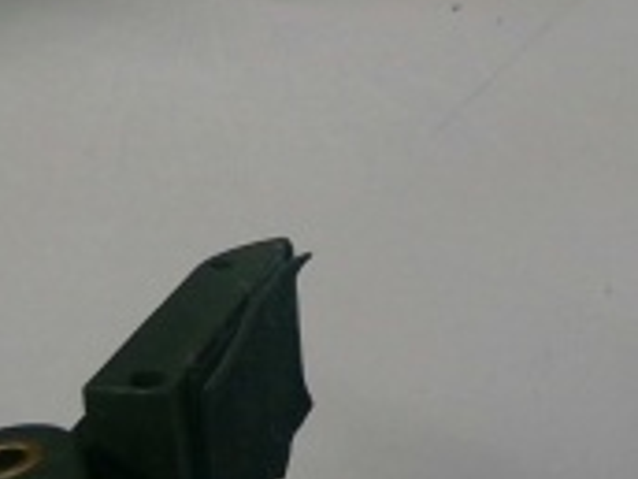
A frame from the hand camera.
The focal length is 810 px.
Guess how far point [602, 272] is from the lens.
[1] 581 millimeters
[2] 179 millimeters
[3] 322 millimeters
[2]
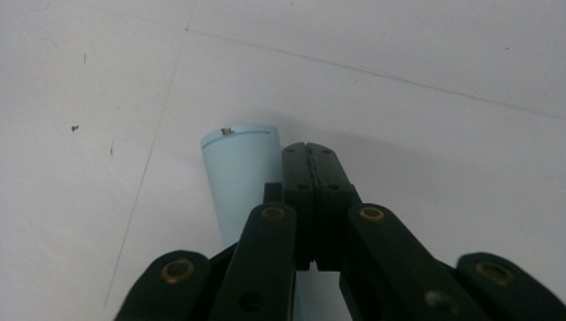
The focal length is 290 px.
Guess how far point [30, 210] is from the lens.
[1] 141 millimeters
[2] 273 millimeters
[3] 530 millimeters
[1]
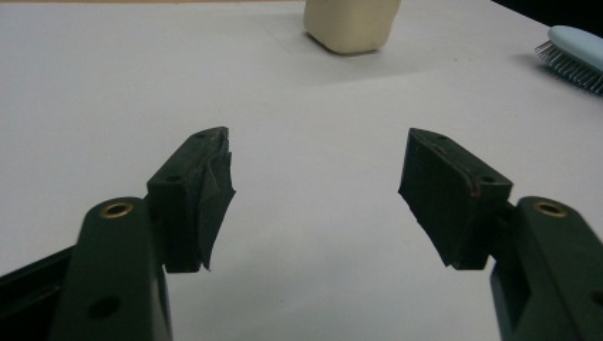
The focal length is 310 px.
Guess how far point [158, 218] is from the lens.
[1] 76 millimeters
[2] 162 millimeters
[1]
